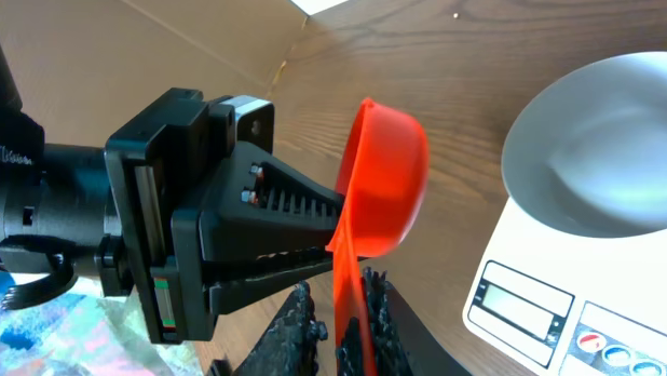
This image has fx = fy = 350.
Query: Measure how far the spot at pixel (x=283, y=237) and the spot at pixel (x=625, y=218) are from each other. (in mm) Number only.
Result: 221
Query: Measure how far the spot at pixel (x=165, y=12) and the spot at pixel (x=157, y=217) are from each other. (in mm) Number only.
Result: 798
Query: Measure how far the spot at pixel (x=281, y=106) and the spot at pixel (x=513, y=368) are from each other. (in mm) Number only.
Result: 687
Query: I'd like the distance from the camera to the spot at pixel (x=625, y=218). (in mm) Number only.
Result: 220
Query: Find out if the spot at pixel (x=165, y=12) is farther than 1100 millimetres from the camera
Result: no
Query: Find which of the spot at pixel (x=180, y=79) and the spot at pixel (x=513, y=368) lies farther from the camera.
Result: spot at pixel (x=180, y=79)
Query: Depth-wise, which is further back, the spot at pixel (x=281, y=106) or the spot at pixel (x=283, y=237)?
Result: spot at pixel (x=281, y=106)
